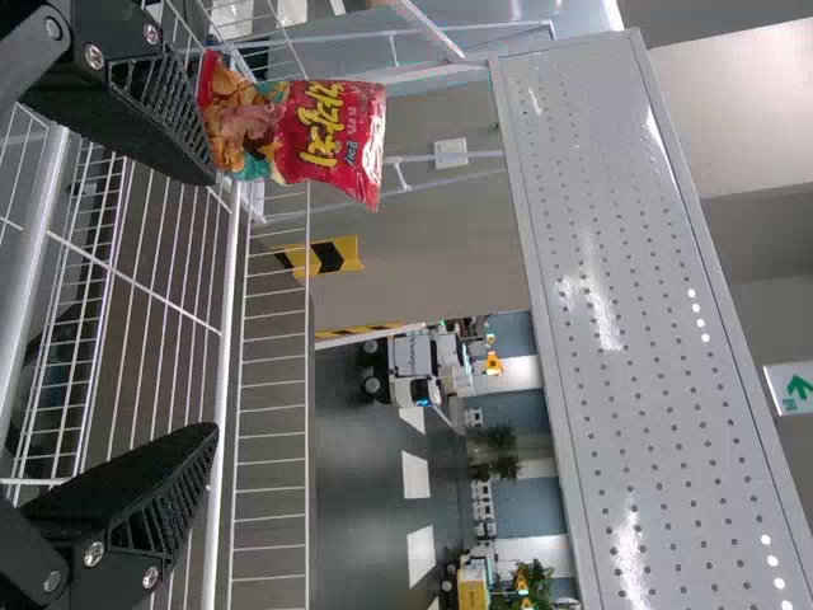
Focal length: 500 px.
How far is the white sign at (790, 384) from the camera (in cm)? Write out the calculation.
True size ~ 22.3 cm
Opposite edges: (788, 363), (793, 414)
Size in pixels = sqrt((793 - 788)**2 + (414 - 363)**2) = 51 px
Depth = focal length * true size / size in pixels = 500 * 22.3 / 51 = 218.6 cm
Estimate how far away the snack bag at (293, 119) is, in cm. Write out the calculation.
True size ~ 12.0 cm
Opposite edges: (280, 184), (301, 81)
Size in pixels = sqrt((301 - 280)**2 + (184 - 81)**2) = 105 px
Depth = focal length * true size / size in pixels = 500 * 12.0 / 105 = 57.1 cm
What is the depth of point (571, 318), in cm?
50.7
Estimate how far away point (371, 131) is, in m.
0.596
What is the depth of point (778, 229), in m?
1.798
